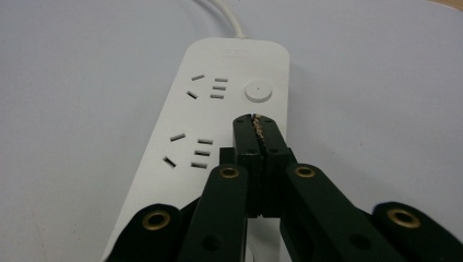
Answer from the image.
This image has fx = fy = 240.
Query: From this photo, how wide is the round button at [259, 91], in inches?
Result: 0.6 inches.
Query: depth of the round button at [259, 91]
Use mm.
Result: 132 millimetres.
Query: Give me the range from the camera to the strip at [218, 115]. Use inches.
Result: 4.9 inches.
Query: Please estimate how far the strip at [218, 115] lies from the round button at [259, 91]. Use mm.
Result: 27 millimetres.
